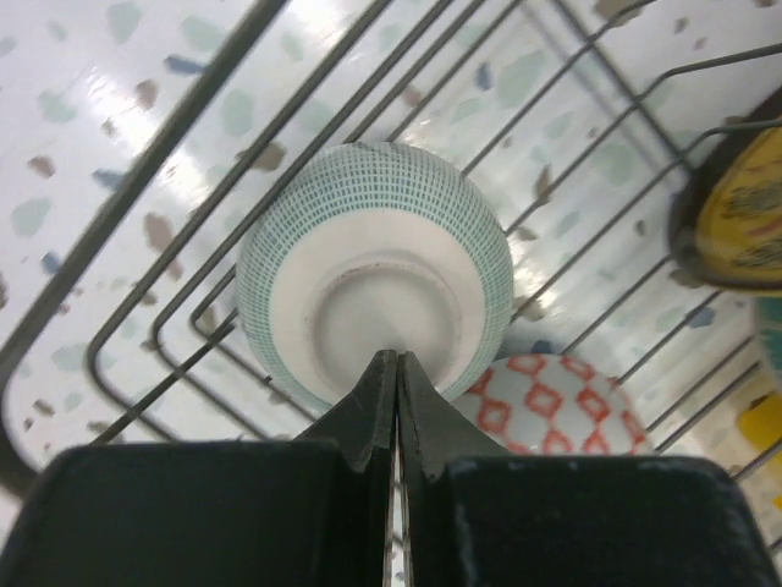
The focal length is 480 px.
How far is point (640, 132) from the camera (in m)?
0.212
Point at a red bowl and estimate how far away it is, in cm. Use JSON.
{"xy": [556, 405], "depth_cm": 18.7}
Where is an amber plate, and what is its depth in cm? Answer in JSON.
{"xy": [733, 220], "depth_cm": 16.9}
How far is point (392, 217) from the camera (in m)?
0.145
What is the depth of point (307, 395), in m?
0.163
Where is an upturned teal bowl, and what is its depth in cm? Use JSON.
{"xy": [373, 287], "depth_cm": 14.7}
